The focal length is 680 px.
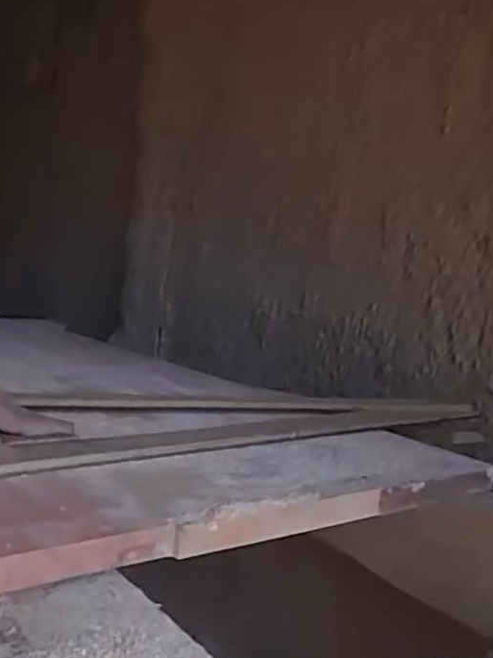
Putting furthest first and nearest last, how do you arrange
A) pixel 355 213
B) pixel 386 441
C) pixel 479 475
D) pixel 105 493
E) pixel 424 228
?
pixel 355 213 → pixel 424 228 → pixel 386 441 → pixel 479 475 → pixel 105 493

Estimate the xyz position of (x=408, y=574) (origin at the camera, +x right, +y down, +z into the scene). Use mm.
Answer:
(176, 270, 748)

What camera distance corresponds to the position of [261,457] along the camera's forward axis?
55.9 centimetres

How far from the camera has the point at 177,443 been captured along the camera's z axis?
0.557 m

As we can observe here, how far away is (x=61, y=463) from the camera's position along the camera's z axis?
1.579 feet

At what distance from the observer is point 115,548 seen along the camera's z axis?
0.376 metres

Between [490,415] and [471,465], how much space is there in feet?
1.127

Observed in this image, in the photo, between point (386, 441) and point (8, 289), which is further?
point (8, 289)

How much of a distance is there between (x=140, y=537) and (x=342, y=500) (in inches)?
6.47

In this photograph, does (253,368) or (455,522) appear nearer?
(455,522)

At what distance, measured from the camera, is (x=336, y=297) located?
114.8 centimetres

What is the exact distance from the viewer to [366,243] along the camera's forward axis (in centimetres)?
111.2

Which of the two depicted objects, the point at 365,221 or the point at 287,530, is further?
the point at 365,221

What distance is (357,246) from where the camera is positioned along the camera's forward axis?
1125 mm

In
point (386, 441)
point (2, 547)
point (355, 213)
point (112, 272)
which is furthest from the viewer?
point (112, 272)

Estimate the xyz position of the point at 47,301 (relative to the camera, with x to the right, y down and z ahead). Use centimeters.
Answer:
(-61.9, -8.4, 204.8)

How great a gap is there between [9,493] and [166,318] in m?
1.073

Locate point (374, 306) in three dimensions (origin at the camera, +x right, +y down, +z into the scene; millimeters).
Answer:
(195, -33, 1079)

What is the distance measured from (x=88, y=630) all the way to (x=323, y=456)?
0.280 metres

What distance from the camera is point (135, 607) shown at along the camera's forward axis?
40.1cm

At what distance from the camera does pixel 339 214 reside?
1.190 metres

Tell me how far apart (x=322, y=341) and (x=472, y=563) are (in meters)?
0.509

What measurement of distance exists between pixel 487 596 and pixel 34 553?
0.516 m
